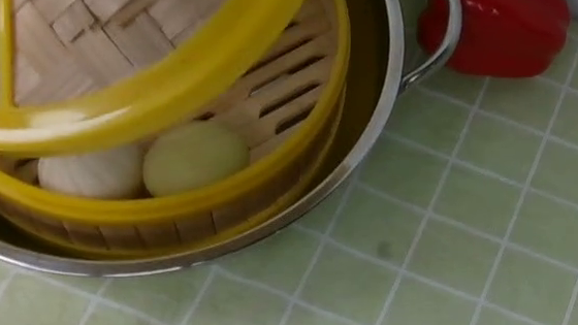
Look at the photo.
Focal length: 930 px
The camera's distance to pixel (437, 119) comes out to 22.7 in.
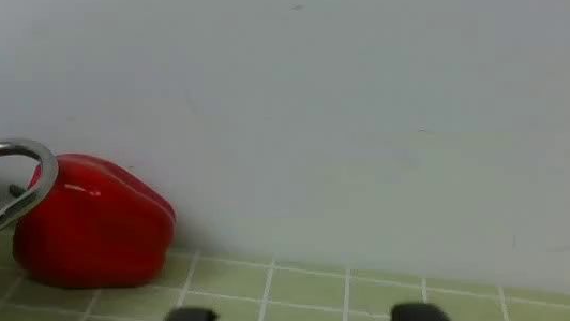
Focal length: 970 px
The camera's distance to pixel (421, 169) comes out to 23.7 in.
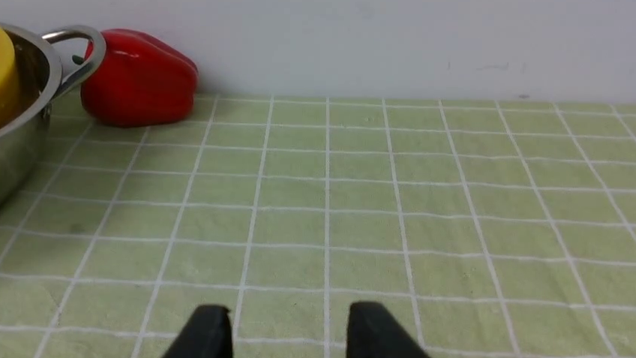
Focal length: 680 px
The camera's distance to pixel (44, 86) comes out to 16.9 in.
